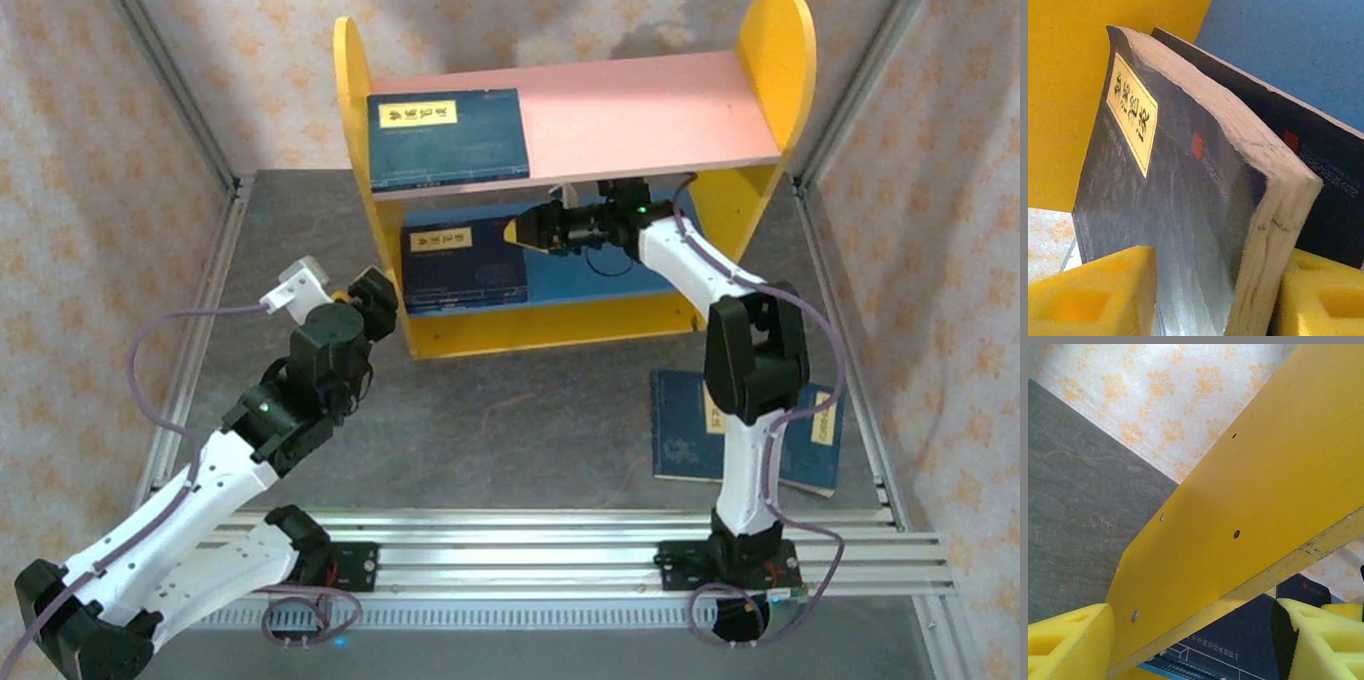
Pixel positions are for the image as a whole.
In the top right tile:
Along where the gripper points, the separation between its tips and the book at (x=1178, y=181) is 13 millimetres.
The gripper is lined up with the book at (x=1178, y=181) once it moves 9 millimetres to the left and 15 millimetres up.
